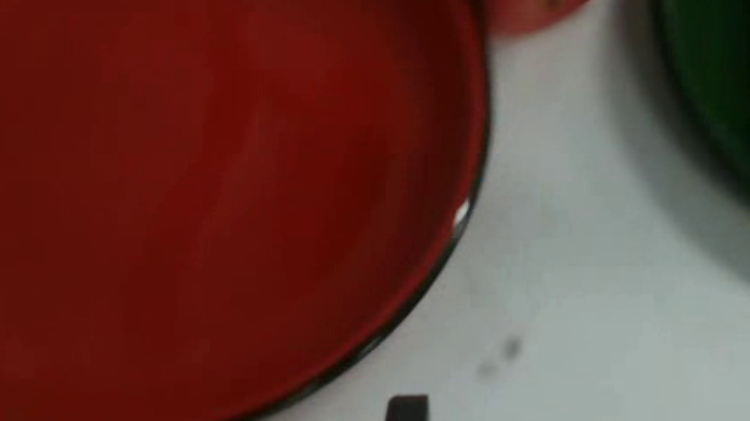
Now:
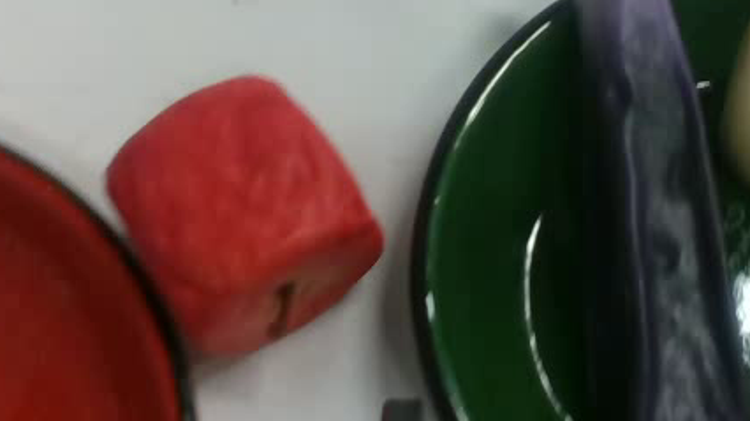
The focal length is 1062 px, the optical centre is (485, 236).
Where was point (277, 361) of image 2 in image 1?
[529, 54]
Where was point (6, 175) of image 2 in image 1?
out of view
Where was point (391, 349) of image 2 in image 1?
[617, 54]
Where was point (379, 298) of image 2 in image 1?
[608, 17]
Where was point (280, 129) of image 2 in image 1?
out of view
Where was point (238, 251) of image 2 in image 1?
out of view
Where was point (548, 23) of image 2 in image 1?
out of view
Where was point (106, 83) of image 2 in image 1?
out of view
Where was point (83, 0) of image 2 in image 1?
out of view
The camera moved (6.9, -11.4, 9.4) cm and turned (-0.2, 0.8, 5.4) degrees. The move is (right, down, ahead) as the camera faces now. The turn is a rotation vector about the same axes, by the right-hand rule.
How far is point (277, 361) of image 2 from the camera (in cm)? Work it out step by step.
Match in image 1: (529, 54)
Lens distortion: small
Without the rotation = (529, 54) rotated by (0.2, -0.8, -5.4) degrees = (497, 48)
Parallax in y = 48 - 361 = -313 px
Pixels from centre = 48 - 236 = -188 px
Depth = (focal length · move down - pixels from centre · move ahead) / parallax = (1062 · (-11.4) - (-188) · 9.4) / (-313) = (-12106.8 - (-1767.2)) / (-313) = -10339.6 / (-313) = 33.0 cm
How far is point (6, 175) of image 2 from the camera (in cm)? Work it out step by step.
Match in image 1: out of view, so can't triangulate
Depth ≈ 31.3 cm
